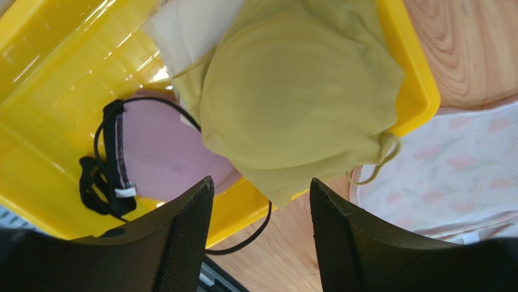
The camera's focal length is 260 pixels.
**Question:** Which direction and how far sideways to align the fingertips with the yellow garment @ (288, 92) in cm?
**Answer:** 2 centimeters right

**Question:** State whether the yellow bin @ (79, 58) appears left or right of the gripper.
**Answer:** left

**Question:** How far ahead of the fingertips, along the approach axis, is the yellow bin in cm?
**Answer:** ~14 centimeters

